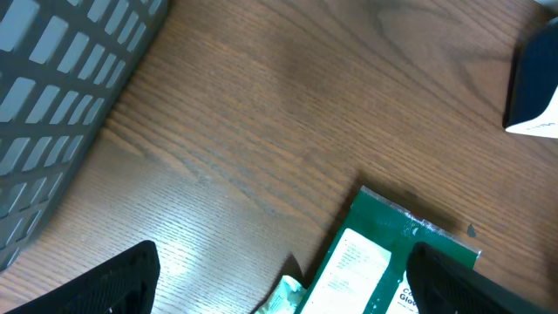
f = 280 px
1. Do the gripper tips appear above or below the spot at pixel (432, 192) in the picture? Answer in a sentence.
The gripper tips appear below the spot at pixel (432, 192) in the picture.
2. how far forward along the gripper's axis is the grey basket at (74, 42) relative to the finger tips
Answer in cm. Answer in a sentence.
The forward distance from the fingertips along the gripper's axis to the grey basket at (74, 42) is 10.9 centimeters.
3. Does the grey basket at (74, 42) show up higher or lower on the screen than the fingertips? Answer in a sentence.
In the camera image, the grey basket at (74, 42) appears higher than the fingertips.
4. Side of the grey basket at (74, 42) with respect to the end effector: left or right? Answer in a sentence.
Horizontally, the grey basket at (74, 42) is offset from the gripper to the left.
